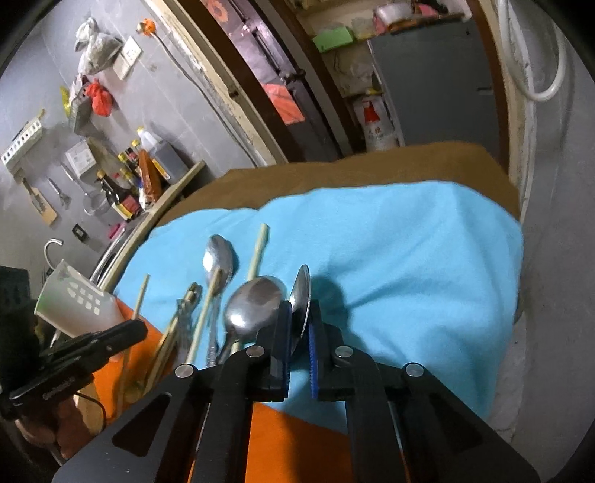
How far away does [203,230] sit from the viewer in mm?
236

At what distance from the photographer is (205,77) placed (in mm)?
460

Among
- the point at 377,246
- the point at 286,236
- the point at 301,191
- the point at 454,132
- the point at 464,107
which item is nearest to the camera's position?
the point at 377,246

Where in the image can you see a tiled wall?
[557,223]

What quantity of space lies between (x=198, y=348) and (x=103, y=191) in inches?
43.18

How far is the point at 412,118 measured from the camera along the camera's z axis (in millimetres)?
675

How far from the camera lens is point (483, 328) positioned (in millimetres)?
73

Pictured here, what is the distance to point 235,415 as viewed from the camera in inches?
1.95

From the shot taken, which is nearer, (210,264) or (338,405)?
(338,405)

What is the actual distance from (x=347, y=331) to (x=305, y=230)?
0.071 metres

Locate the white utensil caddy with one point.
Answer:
[74,304]

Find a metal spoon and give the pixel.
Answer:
(302, 289)

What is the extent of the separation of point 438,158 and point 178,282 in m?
0.267

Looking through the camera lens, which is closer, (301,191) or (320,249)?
(320,249)

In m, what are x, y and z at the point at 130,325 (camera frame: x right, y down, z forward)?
(-0.134, 0.063, 0.142)

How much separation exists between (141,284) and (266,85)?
4.191 ft

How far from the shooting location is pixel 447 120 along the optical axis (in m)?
0.621

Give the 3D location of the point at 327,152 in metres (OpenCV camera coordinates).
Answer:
(0.189, -0.564, 1.266)

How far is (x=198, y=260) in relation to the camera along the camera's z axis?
21.7 cm

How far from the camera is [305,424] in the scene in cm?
8.9
